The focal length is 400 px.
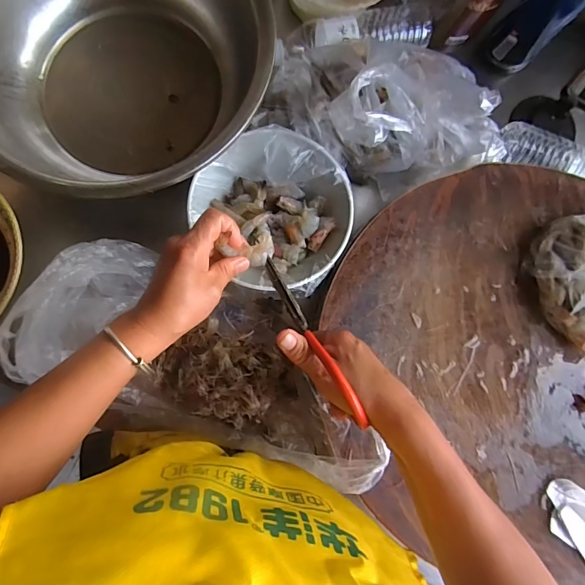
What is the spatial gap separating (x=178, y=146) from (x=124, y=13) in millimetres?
203

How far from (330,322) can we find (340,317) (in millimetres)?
13

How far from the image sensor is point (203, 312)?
34.2cm

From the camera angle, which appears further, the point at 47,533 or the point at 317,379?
the point at 317,379

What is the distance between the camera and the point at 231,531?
0.757 ft

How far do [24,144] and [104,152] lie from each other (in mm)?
95

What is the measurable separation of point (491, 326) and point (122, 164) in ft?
1.651

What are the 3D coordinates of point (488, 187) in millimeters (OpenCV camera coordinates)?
(228, -126, 487)

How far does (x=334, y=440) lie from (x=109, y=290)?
313 millimetres

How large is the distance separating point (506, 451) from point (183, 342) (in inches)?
15.03

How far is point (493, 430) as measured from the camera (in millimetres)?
476

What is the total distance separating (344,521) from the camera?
0.295 meters

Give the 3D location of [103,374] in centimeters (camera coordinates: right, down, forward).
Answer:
(-14.8, 6.3, 30.1)

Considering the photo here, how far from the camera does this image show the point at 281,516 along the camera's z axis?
10.55 inches

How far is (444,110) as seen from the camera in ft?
1.475

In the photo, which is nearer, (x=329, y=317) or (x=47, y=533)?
(x=47, y=533)

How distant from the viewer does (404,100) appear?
40.0cm

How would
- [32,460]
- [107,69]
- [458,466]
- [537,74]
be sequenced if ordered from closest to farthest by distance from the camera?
[32,460], [458,466], [107,69], [537,74]

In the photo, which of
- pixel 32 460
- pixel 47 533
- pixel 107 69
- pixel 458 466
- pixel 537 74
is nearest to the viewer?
pixel 47 533

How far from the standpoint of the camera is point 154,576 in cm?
19.4

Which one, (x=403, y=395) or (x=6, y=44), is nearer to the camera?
(x=403, y=395)

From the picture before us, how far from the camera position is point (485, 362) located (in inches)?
18.88

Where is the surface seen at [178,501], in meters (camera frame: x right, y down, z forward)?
(-0.070, 0.126, 0.244)
